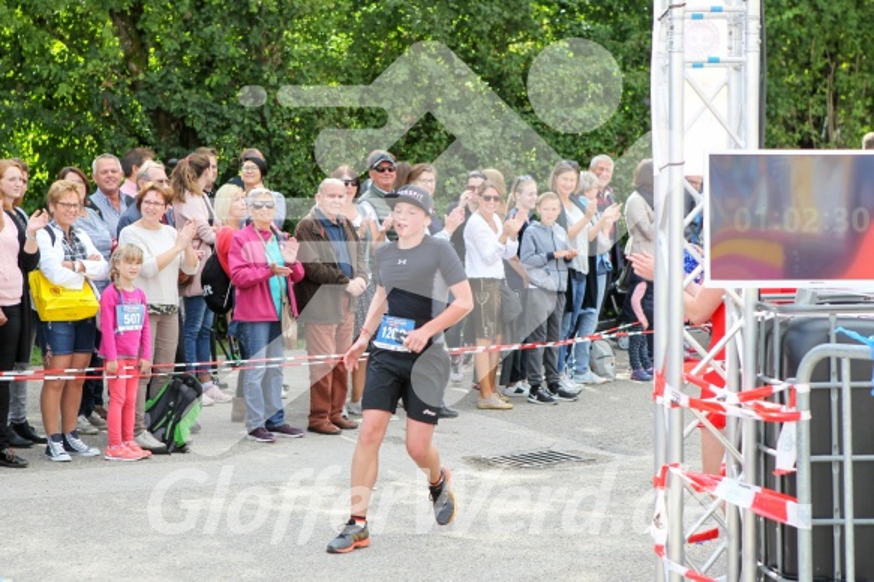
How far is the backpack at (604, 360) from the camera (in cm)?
2078.7
